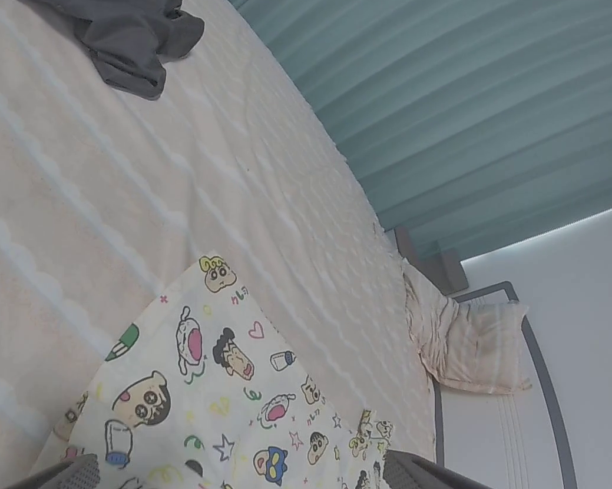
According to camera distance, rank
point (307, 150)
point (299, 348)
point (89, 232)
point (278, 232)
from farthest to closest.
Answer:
1. point (307, 150)
2. point (278, 232)
3. point (299, 348)
4. point (89, 232)

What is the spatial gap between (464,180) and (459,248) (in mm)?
416

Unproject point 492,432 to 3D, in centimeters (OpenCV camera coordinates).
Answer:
(68.7, 60.3, 87.5)

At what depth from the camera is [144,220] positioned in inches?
10.66

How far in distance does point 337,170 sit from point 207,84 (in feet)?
1.995

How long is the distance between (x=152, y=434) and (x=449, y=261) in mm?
1776

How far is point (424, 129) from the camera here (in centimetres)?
142.7

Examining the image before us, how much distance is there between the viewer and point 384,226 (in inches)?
70.85

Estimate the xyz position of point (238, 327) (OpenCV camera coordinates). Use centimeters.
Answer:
(-7.2, 8.9, 31.5)

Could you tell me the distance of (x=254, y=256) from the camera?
15.81 inches

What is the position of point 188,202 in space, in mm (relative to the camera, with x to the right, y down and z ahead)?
(-132, -52, 338)

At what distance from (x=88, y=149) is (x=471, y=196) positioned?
1732 mm

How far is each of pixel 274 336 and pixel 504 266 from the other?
1639mm

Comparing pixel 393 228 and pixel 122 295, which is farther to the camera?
pixel 393 228

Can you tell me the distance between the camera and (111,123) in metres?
0.288

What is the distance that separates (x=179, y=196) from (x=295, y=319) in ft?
0.758

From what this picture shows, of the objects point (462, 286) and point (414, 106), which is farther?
point (462, 286)

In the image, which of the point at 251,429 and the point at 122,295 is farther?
the point at 251,429

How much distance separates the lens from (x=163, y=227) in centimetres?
28.9

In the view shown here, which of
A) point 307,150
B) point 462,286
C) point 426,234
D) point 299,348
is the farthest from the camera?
point 426,234

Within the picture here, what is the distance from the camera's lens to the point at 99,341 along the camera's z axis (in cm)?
18.1

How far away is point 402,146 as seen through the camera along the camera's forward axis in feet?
4.878

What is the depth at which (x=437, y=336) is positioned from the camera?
1149 mm
